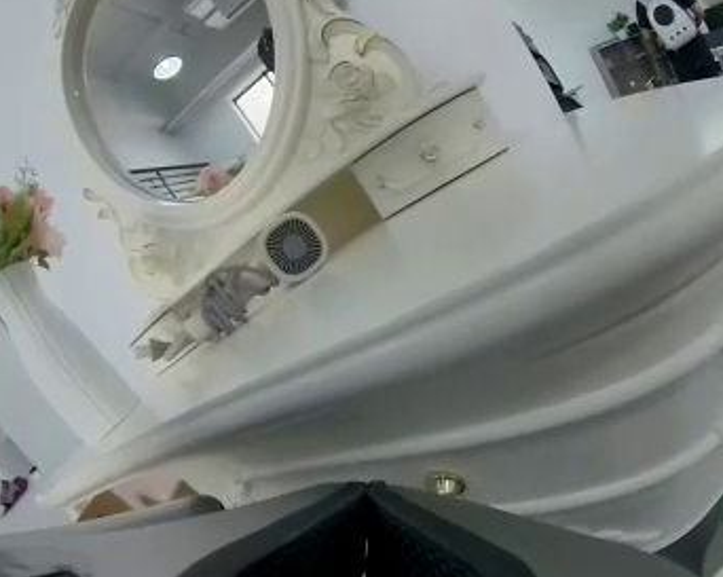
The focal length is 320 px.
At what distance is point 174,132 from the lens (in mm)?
4456

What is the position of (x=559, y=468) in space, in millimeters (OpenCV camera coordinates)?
(83, 73, 107)

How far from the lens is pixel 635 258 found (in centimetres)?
6.8

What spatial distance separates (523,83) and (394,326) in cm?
49.4

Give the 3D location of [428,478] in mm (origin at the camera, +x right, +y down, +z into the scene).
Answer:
(31, 89, 132)

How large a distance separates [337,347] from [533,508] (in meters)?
0.122

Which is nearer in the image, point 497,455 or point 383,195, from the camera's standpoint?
point 497,455

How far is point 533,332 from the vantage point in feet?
0.268

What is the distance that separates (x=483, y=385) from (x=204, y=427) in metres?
0.137

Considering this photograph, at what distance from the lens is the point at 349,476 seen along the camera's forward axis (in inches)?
5.84

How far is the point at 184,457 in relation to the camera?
0.555ft

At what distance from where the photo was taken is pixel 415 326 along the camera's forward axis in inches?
3.69

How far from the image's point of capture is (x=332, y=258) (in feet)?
1.110

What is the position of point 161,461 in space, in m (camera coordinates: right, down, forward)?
(-0.137, 0.114, 0.178)

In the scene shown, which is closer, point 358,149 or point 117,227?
point 358,149

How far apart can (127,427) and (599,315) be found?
37.1cm

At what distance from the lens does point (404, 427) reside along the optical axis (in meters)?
0.118

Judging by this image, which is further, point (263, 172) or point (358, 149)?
point (263, 172)

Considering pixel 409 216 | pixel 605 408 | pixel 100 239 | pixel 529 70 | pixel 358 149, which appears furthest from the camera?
pixel 100 239

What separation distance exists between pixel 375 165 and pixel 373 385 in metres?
0.304

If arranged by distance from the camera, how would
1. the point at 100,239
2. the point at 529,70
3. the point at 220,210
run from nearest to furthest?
the point at 529,70
the point at 220,210
the point at 100,239

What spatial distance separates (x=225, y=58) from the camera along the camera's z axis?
4.050 metres

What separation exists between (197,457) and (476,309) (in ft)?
0.613
